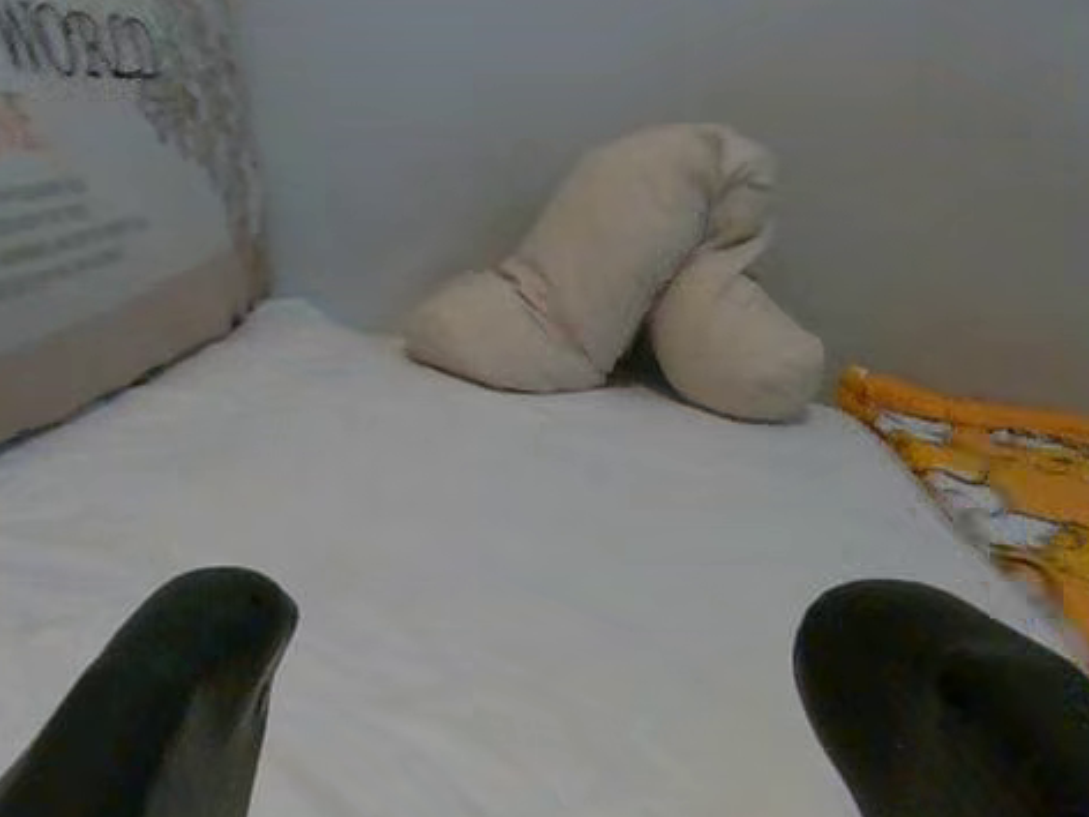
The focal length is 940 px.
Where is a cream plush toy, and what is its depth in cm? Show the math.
Location: (654, 227)
Edge pixels: (610, 371), (640, 133)
Size in pixels = √((640 − 610)² + (371 − 133)²) = 240 px
True size ≈ 25.2 cm
Distance from the camera = focal length × true size / size in pixels = 940 × 25.2 / 240 = 98.7 cm
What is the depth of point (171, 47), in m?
0.958
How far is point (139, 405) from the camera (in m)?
0.843
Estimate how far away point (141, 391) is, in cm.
87.4
